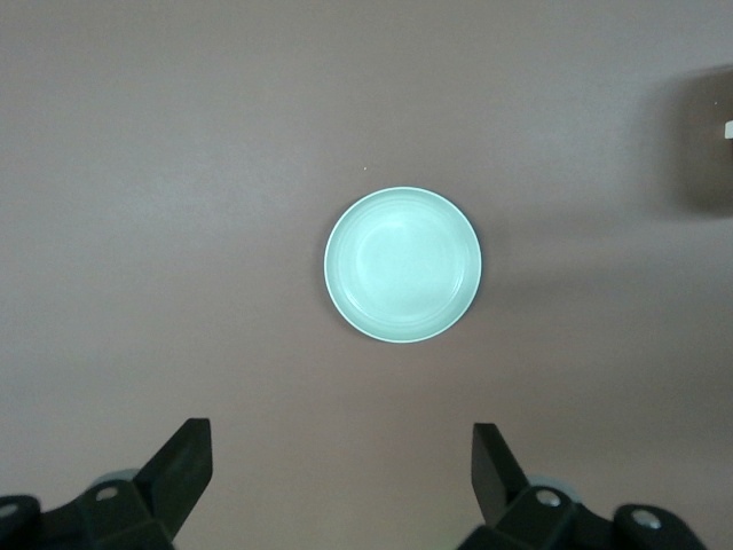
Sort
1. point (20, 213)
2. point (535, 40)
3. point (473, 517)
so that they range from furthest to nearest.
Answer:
point (473, 517) → point (20, 213) → point (535, 40)

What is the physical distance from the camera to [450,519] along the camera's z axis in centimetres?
58.9

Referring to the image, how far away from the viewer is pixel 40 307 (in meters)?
0.567

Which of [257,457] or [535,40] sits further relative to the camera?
[257,457]

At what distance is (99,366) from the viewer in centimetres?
57.4

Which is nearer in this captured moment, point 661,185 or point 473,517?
point 661,185

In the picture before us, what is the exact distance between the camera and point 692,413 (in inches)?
21.94

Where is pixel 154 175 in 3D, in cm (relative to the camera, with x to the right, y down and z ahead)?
(-26.1, -12.7, 53.5)

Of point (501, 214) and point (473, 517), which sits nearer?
point (501, 214)

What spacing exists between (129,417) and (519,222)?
55.8cm

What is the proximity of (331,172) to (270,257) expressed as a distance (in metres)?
0.127

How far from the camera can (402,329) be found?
54.6cm

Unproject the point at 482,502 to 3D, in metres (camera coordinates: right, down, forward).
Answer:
(0.032, 0.064, 0.127)

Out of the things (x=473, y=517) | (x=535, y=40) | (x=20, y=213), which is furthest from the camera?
(x=473, y=517)

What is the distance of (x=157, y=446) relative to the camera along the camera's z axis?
2.021 ft

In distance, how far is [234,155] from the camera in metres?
0.527

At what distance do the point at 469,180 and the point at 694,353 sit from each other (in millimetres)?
352

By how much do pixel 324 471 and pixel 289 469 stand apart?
0.155 ft

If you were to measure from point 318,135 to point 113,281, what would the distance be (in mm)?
315

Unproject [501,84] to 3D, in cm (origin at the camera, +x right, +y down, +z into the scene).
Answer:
(15.0, -22.5, 50.5)

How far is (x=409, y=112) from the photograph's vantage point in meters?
0.515

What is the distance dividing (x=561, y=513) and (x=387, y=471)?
0.530 m

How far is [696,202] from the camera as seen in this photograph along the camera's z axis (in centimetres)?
51.6
